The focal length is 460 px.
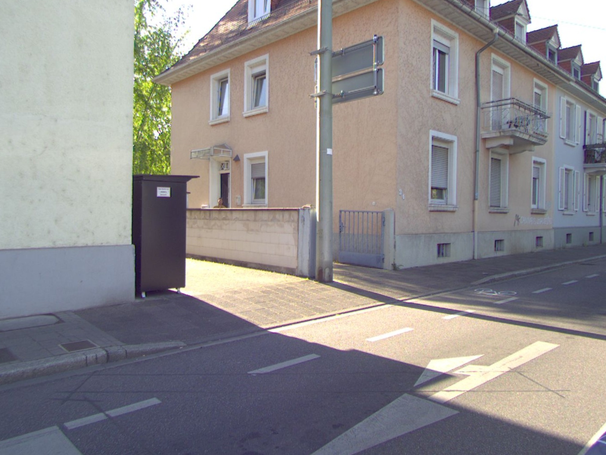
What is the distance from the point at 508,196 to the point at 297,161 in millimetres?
8439

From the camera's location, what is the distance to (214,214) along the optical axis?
12381 mm

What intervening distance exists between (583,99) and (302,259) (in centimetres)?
2112

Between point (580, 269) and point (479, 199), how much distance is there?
3.38 meters

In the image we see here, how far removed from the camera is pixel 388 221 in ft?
40.8

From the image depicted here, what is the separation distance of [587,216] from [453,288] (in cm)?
1903

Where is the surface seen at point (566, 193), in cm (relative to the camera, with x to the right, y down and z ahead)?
(1203, -155, 2274)

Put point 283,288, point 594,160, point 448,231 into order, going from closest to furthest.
point 283,288 → point 448,231 → point 594,160

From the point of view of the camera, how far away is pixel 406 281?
1062cm

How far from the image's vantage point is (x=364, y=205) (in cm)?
1324

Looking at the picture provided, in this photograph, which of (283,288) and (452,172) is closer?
(283,288)

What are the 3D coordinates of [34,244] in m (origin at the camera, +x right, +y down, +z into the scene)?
(-3.71, 0.23, 5.90)

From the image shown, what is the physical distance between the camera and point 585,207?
996 inches

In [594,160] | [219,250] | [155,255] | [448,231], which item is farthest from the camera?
[594,160]

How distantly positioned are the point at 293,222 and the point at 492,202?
946 centimetres

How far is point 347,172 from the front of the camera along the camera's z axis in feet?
44.6

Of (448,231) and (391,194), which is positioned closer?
(391,194)

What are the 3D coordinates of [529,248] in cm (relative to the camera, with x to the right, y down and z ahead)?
(887, 78, 1944)

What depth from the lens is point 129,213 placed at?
22.6 feet

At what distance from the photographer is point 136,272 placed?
6992 millimetres

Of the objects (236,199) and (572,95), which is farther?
(572,95)

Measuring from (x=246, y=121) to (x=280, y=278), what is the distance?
28.7 feet

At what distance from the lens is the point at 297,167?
1491cm
